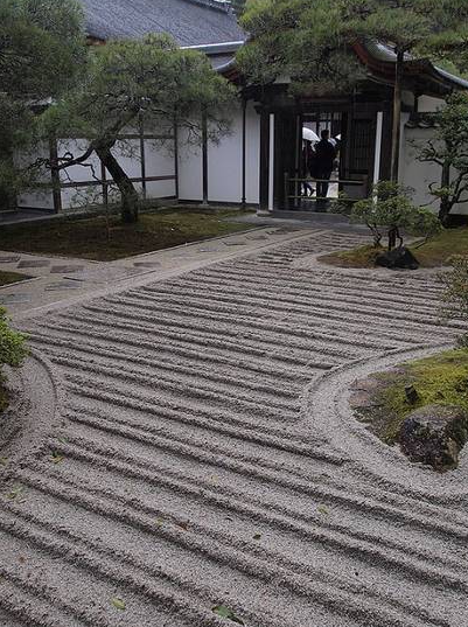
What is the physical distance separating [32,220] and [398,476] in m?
10.9

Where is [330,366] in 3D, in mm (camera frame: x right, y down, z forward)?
(806, 437, 5392)

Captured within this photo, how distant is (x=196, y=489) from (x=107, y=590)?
84cm

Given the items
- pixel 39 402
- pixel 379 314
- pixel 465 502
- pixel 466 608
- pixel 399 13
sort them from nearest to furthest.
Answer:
pixel 466 608 < pixel 465 502 < pixel 39 402 < pixel 379 314 < pixel 399 13

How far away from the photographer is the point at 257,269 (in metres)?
9.21

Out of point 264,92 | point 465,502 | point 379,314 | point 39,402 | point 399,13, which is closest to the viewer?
point 465,502

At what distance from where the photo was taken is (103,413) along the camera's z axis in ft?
15.1

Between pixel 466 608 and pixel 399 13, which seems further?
pixel 399 13

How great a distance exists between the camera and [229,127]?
44.1ft

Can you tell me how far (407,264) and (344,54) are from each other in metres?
3.93

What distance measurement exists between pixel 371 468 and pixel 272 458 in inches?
23.7

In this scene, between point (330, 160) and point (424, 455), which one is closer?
point (424, 455)

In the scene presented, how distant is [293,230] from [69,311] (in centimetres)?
639

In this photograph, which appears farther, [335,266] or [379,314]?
[335,266]

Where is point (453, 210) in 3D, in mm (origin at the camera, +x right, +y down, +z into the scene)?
(4418, -2065, 13119)

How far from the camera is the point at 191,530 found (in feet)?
10.9

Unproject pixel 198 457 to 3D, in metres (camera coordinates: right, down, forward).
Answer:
(-0.22, 0.89, 3.99)

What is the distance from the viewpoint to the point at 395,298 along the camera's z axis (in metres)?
7.50

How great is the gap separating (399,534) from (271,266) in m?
6.36

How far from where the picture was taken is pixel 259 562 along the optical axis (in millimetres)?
3059

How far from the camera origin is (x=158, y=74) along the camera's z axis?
383 inches

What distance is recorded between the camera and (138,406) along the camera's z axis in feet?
15.4

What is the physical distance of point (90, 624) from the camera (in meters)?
2.74
